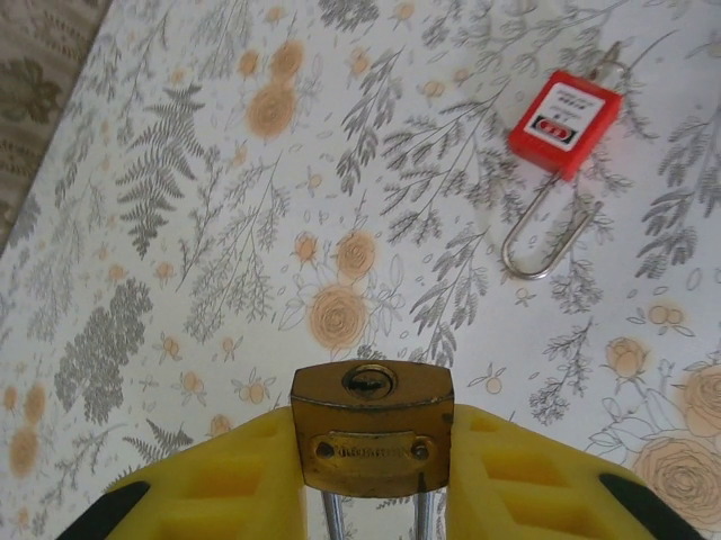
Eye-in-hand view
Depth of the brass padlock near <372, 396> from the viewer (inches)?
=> About 3.1 inches.
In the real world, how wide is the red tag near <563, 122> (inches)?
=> About 1.6 inches.
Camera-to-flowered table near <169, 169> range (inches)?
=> About 14.8 inches.
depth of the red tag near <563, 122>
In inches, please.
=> About 9.0 inches.
